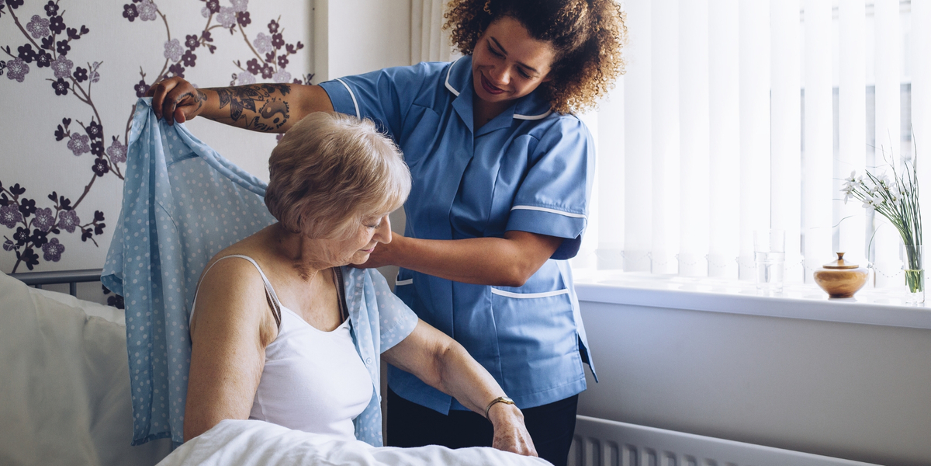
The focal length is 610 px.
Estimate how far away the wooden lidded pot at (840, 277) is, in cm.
165.4
